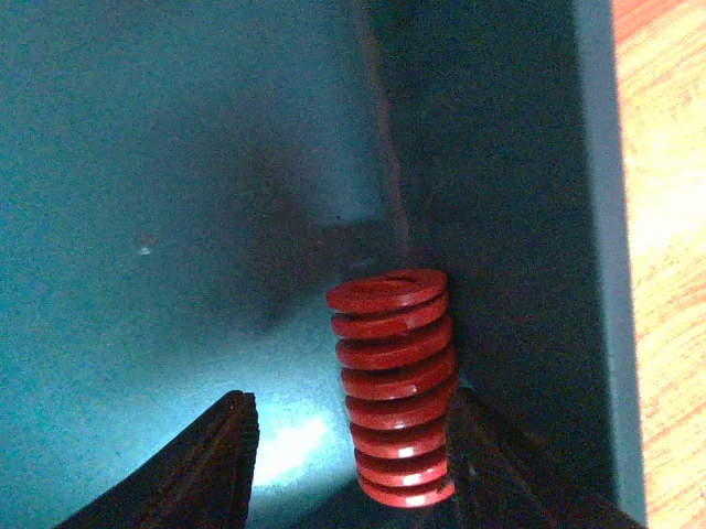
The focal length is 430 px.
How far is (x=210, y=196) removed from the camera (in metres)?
0.109

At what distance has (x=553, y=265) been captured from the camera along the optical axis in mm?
68

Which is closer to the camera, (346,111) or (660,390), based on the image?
(346,111)

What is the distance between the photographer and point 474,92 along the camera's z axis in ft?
0.262

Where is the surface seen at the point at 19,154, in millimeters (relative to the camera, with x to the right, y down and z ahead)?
(-79, -26, 101)

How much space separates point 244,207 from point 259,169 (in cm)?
1.1

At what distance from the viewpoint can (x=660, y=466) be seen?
0.148 meters

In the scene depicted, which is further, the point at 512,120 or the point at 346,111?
the point at 346,111

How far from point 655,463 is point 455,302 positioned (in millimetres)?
109

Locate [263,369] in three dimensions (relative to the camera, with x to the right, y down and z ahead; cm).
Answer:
(-2.4, 3.0, 11.8)

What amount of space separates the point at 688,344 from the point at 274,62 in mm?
158

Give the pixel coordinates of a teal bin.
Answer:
(131,165)

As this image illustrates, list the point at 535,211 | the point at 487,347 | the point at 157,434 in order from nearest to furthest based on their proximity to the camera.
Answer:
1. the point at 535,211
2. the point at 487,347
3. the point at 157,434

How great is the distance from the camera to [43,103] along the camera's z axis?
10.0cm

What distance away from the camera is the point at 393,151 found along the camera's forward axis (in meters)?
0.112

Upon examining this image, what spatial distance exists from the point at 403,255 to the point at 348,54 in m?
0.054

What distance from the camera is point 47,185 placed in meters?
0.103

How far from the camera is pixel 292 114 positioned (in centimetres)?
10.9
